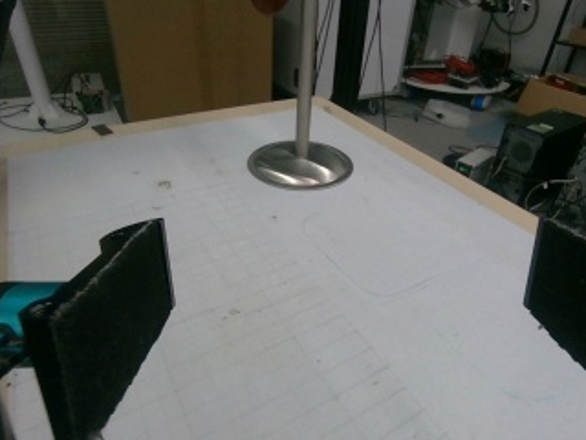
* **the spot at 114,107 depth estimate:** 6.8 ft
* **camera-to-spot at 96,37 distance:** 7.3 ft
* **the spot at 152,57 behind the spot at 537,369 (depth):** 4.8 ft
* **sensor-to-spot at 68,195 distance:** 1.6 ft
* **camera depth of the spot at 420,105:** 9.5 ft
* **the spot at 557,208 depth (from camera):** 5.1 ft
